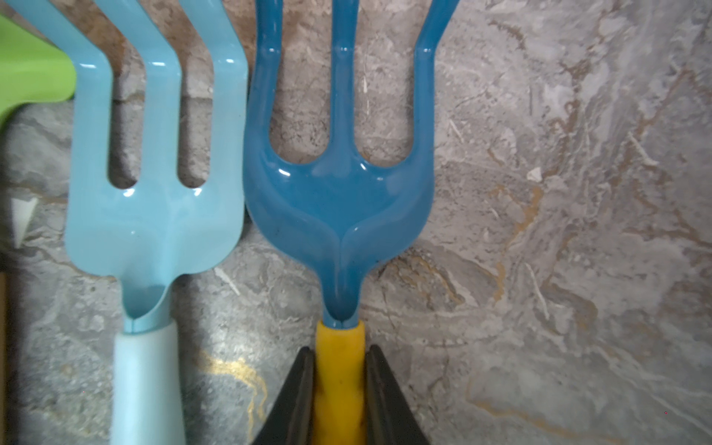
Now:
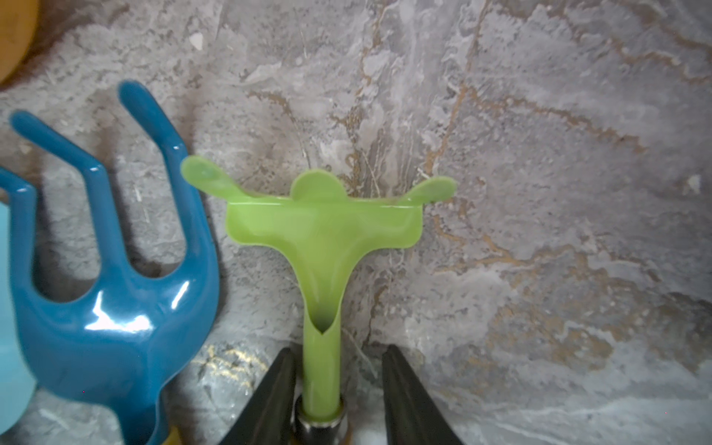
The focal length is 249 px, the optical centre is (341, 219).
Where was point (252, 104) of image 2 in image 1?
[491, 32]
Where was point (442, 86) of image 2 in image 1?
[665, 63]
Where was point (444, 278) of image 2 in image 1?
[630, 240]
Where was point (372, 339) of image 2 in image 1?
[551, 281]
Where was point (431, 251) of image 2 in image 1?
[625, 212]
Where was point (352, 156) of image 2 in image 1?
[571, 104]
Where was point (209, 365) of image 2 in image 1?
[391, 266]
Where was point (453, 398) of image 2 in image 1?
[615, 358]
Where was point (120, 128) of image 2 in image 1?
[365, 20]
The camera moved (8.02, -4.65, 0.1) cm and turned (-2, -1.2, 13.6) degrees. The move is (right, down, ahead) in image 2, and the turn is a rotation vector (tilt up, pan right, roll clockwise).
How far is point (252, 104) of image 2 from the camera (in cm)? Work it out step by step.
Match in image 1: (491, 32)
Lens distortion: small, but non-square pixels can throw off triangulation
Depth by eye: about 9.8 cm
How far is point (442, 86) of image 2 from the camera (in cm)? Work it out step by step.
Match in image 1: (665, 63)
Lens distortion: small, but non-square pixels can throw off triangulation
Depth by eye: about 9.8 cm
